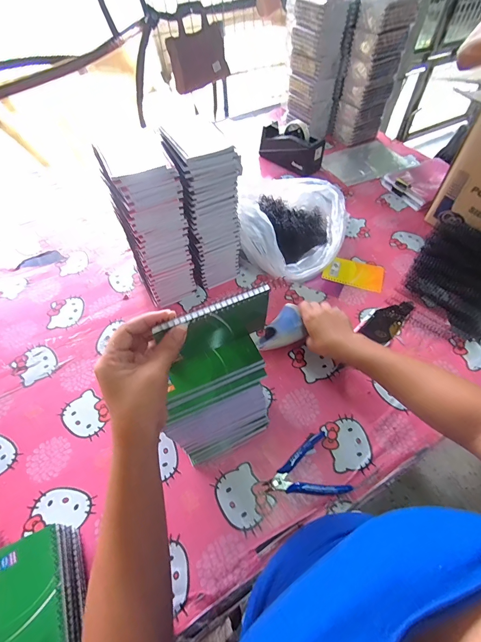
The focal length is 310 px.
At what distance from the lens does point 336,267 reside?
723 millimetres

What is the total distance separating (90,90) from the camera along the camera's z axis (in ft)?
4.559

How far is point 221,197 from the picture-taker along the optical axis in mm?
544

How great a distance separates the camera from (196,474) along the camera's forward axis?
1.559 feet

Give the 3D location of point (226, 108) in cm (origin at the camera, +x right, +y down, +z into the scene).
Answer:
(-7.9, -119.9, 175.7)

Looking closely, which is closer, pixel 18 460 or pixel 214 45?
pixel 18 460

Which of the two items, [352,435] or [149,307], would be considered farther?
[149,307]

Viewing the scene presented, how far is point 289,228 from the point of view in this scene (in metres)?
0.707

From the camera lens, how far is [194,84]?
62.17 inches

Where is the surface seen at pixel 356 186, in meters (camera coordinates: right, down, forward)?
(0.340, -0.392, 0.912)

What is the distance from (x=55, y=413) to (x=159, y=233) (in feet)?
1.165

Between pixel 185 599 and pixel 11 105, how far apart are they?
5.746 feet

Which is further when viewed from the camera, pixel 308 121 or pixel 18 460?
pixel 308 121

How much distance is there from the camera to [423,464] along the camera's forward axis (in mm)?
1229

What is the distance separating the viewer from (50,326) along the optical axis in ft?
2.103

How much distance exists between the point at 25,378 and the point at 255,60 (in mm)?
1885

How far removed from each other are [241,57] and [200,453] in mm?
1944

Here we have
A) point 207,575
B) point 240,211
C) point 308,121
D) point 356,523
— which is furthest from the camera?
point 308,121

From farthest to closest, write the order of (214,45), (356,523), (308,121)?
(214,45) → (308,121) → (356,523)

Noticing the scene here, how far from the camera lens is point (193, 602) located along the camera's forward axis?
0.390 m

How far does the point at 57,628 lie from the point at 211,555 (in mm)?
179

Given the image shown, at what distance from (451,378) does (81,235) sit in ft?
2.783

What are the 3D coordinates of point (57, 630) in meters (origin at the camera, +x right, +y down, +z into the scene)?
(-0.182, 0.306, 0.309)
